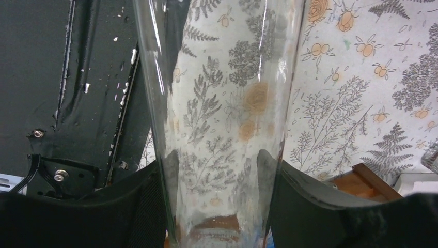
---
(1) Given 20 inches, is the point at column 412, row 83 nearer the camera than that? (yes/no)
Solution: yes
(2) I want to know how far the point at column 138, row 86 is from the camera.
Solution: approx. 9.4 inches
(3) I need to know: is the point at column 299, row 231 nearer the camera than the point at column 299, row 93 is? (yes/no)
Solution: yes
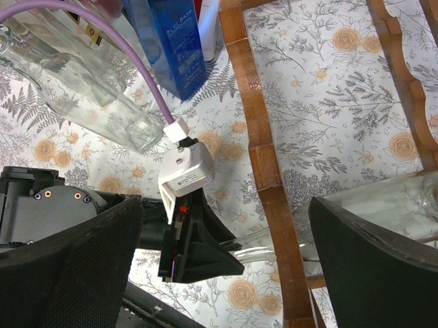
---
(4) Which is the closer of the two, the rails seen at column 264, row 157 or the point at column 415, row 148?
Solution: the rails seen at column 264, row 157
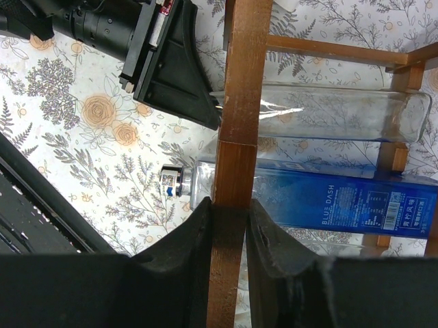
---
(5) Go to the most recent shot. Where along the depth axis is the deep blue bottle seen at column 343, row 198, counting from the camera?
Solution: approx. 11.5 inches
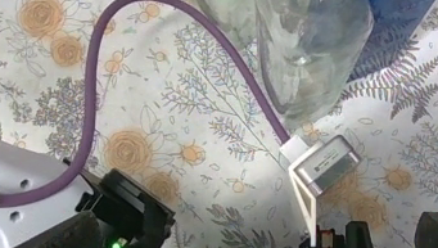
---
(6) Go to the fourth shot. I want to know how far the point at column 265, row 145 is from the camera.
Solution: approx. 18.4 inches
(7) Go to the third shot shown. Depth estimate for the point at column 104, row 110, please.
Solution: approx. 14.5 inches
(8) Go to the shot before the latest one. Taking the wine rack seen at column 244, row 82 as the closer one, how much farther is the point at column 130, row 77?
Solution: approx. 5.8 inches
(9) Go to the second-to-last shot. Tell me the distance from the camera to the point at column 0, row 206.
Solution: approx. 15.2 inches
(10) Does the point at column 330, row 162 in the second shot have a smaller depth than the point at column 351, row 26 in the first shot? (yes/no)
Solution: no
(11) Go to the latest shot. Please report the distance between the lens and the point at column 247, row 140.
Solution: approx. 18.5 inches
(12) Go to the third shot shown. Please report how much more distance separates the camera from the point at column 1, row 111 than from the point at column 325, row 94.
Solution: approx. 2.1 inches
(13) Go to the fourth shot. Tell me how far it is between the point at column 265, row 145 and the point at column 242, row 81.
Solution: approx. 2.3 inches
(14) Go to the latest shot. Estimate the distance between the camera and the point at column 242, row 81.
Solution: approx. 18.9 inches
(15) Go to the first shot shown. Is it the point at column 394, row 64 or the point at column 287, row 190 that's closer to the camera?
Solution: the point at column 287, row 190
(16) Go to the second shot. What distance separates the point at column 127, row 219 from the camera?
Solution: approx. 5.0 inches
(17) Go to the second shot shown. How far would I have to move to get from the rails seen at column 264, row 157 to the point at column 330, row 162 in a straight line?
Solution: approx. 10.8 inches
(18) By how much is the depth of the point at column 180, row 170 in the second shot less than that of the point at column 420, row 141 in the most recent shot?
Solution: 7.7 inches
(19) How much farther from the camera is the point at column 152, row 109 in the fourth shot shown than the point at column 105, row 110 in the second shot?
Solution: 5.5 inches
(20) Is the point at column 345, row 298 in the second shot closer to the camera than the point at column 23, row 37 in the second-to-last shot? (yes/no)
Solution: yes
